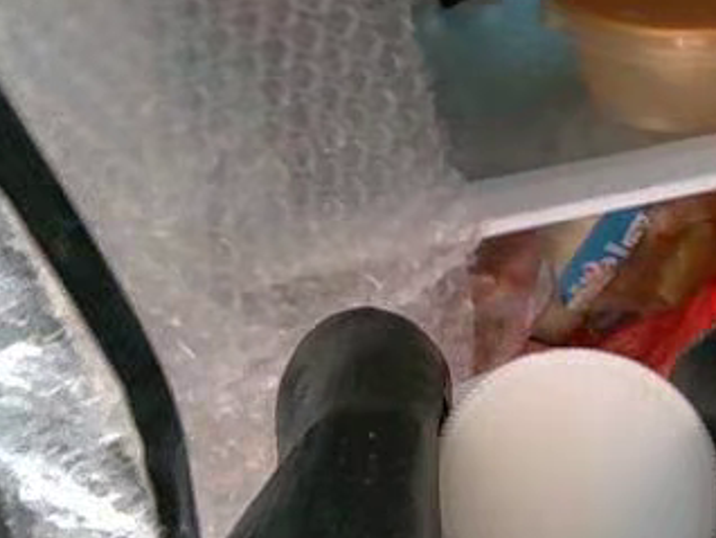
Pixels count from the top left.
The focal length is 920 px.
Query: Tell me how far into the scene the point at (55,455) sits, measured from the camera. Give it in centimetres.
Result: It's roughly 23.8 centimetres from the lens.
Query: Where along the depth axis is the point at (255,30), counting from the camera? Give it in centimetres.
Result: Approximately 24.1 centimetres.
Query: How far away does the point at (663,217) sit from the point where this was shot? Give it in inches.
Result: That's 21.3 inches.
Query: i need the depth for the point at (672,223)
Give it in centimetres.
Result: Its depth is about 54.2 centimetres.
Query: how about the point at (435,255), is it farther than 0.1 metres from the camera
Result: yes
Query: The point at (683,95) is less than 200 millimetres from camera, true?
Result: no
